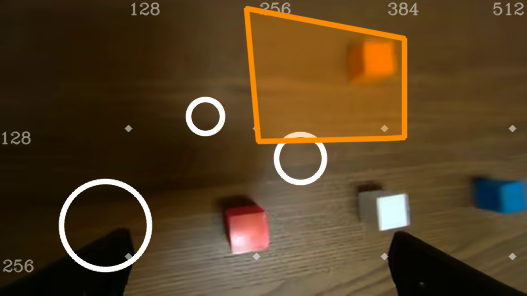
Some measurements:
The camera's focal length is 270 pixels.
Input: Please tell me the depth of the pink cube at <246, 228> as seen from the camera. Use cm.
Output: 18.2 centimeters
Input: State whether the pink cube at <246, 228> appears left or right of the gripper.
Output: left
